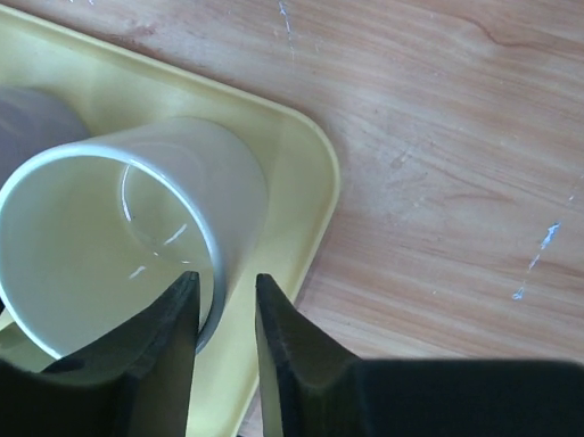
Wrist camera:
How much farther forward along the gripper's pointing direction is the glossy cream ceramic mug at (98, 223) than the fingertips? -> 46mm.
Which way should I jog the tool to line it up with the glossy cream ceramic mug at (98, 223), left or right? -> Left.
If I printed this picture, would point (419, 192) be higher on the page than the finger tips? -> Yes.
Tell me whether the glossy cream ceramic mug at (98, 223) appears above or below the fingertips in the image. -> Above.
